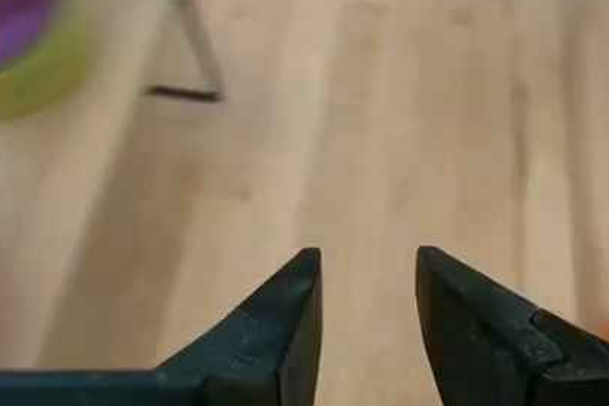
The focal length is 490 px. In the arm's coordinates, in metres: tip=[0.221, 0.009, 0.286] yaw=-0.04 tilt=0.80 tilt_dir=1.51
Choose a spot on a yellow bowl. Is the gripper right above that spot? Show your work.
Yellow bowl: at (47, 72)
Going straight down, the gripper lands at: (335, 379)
Offset right in the picture ≈ -0.171 m
Offset up in the picture ≈ 0.150 m
Picture right, in the arm's axes = (cos(yaw), sin(yaw)) = (cos(-0.04), sin(-0.04)) = (0.999, -0.040)
Picture up, in the arm's axes = (-sin(yaw), cos(yaw)) = (0.040, 0.999)
Move = offset right * picture right + offset up * picture up = -0.171 * (0.999, -0.040) + 0.150 * (0.040, 0.999) = (-0.165, 0.157) m
New position = tip + move = (0.221, 0.009) + (-0.165, 0.157) = (0.056, 0.166) m
Distance to move = sqrt((-0.165)^2 + 0.157^2) = 0.228 m
Lined up (within 0.02 m)? 0.228 >= 0.02, so no
